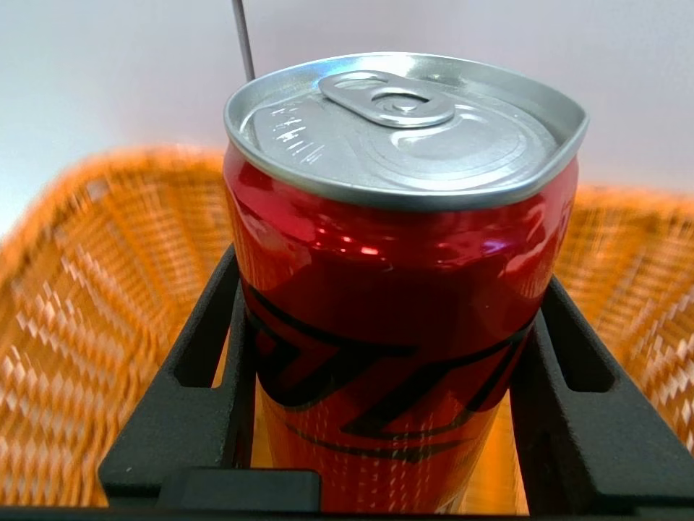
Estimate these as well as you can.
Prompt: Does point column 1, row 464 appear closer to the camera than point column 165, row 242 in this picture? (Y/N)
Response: Y

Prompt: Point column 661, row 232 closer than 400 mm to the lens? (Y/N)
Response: Y

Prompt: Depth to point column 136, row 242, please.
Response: roughly 220 mm

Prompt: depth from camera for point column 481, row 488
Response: roughly 201 mm

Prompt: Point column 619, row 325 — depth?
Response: roughly 217 mm

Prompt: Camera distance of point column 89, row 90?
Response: roughly 201 mm

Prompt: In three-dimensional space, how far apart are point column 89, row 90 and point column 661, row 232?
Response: roughly 247 mm

